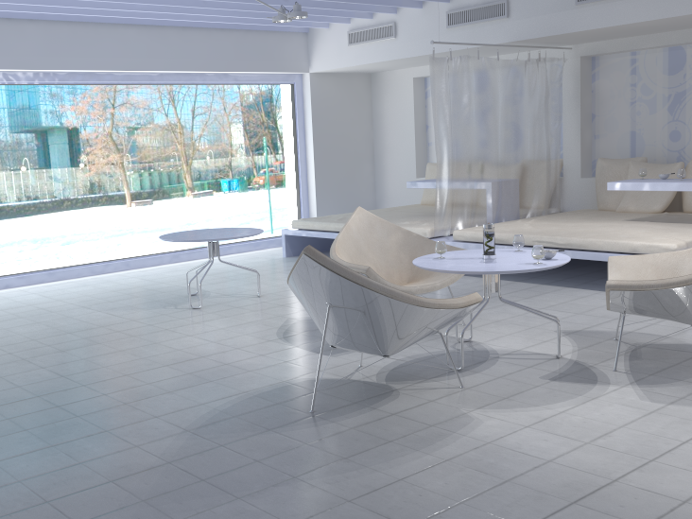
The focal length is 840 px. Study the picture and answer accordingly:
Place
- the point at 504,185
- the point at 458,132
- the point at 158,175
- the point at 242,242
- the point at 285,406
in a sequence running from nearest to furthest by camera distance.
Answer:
the point at 285,406
the point at 458,132
the point at 504,185
the point at 242,242
the point at 158,175

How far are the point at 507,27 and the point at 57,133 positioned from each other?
5.20m

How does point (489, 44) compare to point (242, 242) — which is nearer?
point (489, 44)

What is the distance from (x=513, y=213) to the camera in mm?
7962

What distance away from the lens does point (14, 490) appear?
3017 mm

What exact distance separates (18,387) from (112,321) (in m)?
1.61

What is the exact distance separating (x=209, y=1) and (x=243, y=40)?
1.58 m

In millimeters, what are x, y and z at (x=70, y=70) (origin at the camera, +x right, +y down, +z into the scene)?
(-2612, -1794, 7812)

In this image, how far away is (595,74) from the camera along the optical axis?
334 inches

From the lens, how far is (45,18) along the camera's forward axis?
7578mm

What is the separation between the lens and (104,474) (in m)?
3.14

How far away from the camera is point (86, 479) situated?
3095 millimetres

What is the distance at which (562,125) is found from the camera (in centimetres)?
837

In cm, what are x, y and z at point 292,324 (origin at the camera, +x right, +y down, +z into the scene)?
(-36, 44, 562)

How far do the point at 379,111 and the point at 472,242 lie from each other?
379 centimetres

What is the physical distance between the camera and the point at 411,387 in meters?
4.12

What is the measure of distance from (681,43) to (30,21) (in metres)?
5.86

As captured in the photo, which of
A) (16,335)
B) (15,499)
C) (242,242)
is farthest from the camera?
(242,242)

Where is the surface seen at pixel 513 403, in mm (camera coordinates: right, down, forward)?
(751, 646, 3821)

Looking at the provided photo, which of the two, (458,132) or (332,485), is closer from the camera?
(332,485)

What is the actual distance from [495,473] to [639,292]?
4.82ft

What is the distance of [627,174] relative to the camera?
8067mm
